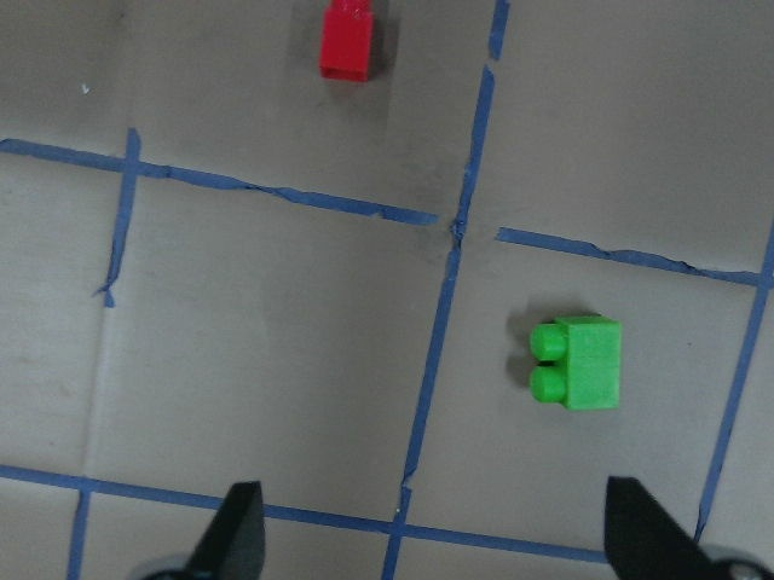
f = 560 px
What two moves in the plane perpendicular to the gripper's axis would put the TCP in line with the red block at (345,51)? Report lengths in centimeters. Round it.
left 4 centimeters, then up 19 centimeters
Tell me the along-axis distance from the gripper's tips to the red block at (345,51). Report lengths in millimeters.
223 millimeters
